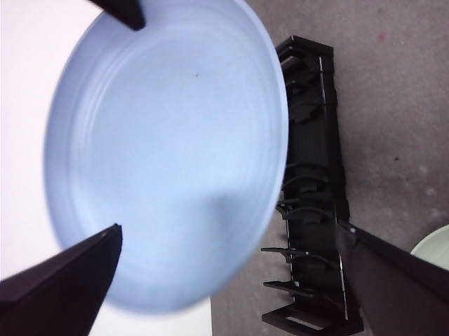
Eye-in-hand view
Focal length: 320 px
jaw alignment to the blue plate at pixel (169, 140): left by 43 millimeters and up by 11 millimeters
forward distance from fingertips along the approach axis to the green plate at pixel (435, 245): 164 millimeters
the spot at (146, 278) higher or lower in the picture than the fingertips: lower
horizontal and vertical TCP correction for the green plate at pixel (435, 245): right by 210 millimeters and down by 117 millimeters
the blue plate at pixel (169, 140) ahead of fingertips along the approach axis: 104 millimeters
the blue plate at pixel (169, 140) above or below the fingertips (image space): above
